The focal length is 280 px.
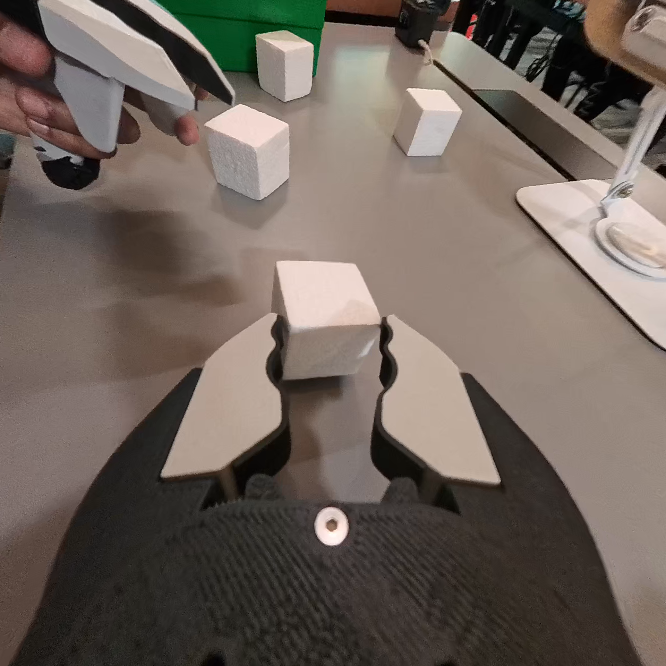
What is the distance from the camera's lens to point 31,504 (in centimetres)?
13.1

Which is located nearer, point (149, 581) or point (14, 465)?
point (149, 581)

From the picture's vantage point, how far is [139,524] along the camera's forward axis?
0.176ft

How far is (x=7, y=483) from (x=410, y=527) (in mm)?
193

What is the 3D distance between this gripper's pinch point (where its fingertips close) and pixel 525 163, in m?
0.399

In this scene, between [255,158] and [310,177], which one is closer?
[255,158]

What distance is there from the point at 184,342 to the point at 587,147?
23.74 inches

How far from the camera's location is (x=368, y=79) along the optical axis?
431 millimetres

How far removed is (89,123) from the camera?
145 mm

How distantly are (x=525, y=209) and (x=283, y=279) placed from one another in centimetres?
30.5

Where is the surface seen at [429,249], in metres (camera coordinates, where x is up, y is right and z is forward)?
(0.078, 0.090, 0.259)

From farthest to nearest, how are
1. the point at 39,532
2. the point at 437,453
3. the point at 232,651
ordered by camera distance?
the point at 39,532 → the point at 437,453 → the point at 232,651

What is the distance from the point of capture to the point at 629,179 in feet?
1.003

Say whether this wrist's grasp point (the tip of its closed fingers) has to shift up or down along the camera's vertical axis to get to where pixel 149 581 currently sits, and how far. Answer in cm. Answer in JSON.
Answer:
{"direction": "down", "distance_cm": 4.6}

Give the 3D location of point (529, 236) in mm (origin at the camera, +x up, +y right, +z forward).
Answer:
(100, 204, 289)

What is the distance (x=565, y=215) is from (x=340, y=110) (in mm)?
303

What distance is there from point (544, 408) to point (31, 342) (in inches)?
13.03

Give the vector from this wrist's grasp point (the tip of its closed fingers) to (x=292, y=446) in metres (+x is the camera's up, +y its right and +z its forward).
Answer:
(-0.072, -0.023, 0.014)

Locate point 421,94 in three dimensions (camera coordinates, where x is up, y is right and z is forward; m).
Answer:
(0.266, 0.099, 0.312)

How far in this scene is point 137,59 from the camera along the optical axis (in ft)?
0.399

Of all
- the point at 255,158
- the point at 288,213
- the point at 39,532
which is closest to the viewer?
the point at 39,532

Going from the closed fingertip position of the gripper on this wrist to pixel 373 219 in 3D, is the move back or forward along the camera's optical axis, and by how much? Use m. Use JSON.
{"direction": "forward", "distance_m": 0.123}

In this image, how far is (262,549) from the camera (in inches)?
1.86

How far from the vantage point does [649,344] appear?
235 millimetres

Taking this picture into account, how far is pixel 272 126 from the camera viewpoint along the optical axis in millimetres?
234

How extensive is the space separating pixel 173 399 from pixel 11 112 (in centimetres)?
24.0

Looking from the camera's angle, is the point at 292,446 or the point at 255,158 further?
the point at 255,158
